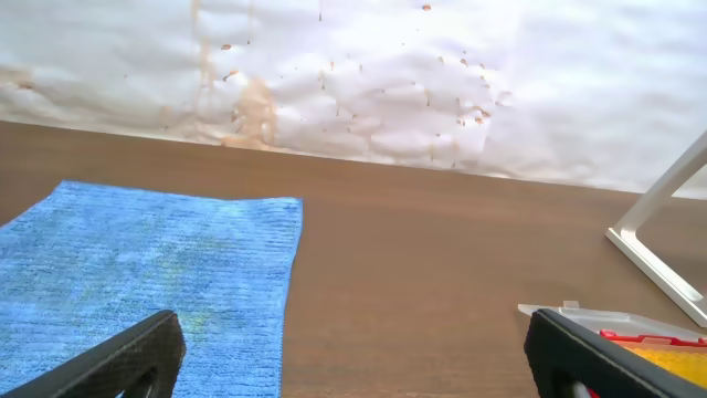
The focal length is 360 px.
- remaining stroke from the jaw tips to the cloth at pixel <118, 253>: 20.4 cm
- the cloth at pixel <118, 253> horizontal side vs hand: left
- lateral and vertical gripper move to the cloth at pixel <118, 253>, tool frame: left: 23.9 cm, down: 12.9 cm
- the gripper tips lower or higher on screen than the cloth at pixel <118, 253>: lower
